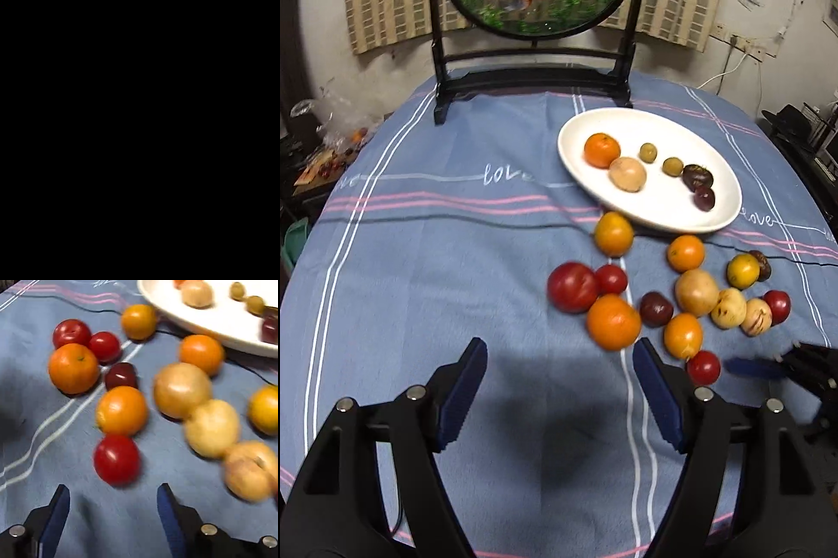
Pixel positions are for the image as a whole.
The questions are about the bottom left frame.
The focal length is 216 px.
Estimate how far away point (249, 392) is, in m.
0.159
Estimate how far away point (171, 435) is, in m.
0.156
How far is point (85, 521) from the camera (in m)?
0.134
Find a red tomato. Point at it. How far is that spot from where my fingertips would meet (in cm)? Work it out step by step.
Where the fingertips would meet: at (116, 493), depth ≈ 12.9 cm
Red tomato: at (117, 460), depth ≈ 12.9 cm
Forward = object depth − fingertip depth = 12.9 − 12.9 = 0.0 cm
Right of the fingertips ≈ 0.1 cm
Down from the fingertips ≈ -2.1 cm
Distance = √(forward² + right² + down²) = √(0.0² + 0.1² + (-2.1)²) = 2.1 cm
